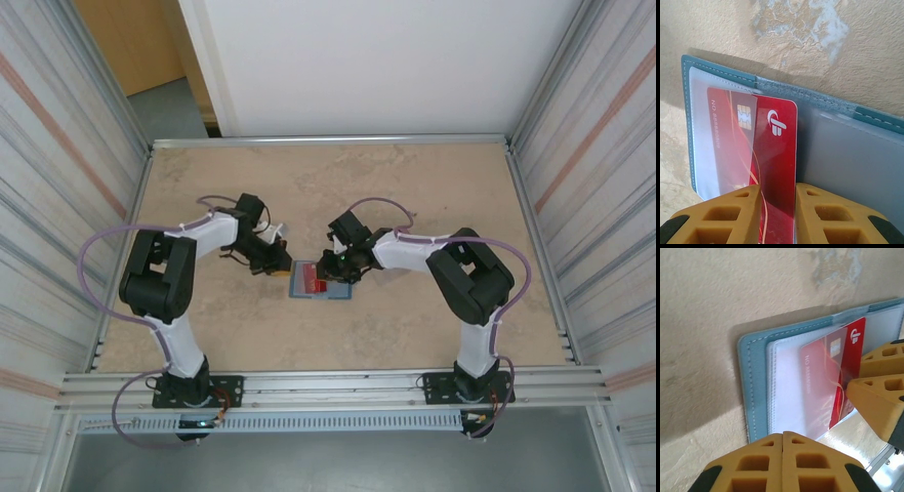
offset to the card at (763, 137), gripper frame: left: 0.3 inches / up: 1.1 inches / forward: 0.2 inches
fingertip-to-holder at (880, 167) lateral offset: right: 1.4 inches
